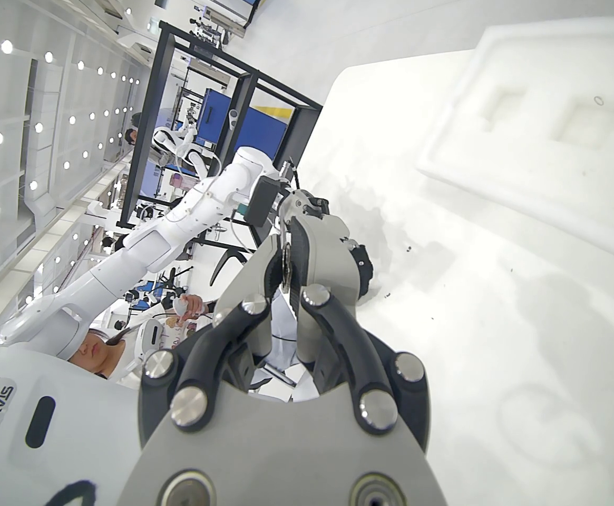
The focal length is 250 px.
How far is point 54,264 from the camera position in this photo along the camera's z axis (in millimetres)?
4260

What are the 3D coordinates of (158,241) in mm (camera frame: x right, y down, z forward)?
(-321, -22, 523)

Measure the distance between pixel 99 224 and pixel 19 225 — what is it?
130.4 cm

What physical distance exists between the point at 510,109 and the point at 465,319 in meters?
0.254

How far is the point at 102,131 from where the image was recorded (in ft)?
15.525

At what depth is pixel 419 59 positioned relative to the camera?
0.436m

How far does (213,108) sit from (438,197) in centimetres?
201.7

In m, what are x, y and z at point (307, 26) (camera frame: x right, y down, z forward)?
(0.001, -2.363, 2.407)

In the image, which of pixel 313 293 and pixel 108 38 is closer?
pixel 313 293

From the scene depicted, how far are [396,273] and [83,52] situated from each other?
610.4cm

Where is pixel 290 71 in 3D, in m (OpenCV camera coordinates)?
(-0.181, -1.939, 2.535)

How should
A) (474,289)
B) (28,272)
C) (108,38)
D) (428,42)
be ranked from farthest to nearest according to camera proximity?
(108,38), (28,272), (428,42), (474,289)

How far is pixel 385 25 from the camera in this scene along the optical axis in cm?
144.1

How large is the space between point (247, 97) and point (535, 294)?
102.0 centimetres

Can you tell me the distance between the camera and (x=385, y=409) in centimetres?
5.8

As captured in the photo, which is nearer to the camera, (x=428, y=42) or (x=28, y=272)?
(x=428, y=42)

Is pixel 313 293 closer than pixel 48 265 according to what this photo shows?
Yes

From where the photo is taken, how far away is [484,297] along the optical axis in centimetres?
30.3

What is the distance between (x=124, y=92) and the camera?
479.8 centimetres

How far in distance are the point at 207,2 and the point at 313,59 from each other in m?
3.659

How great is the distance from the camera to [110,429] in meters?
0.349

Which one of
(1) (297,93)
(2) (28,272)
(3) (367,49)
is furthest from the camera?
(2) (28,272)

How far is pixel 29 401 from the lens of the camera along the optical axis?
0.292m
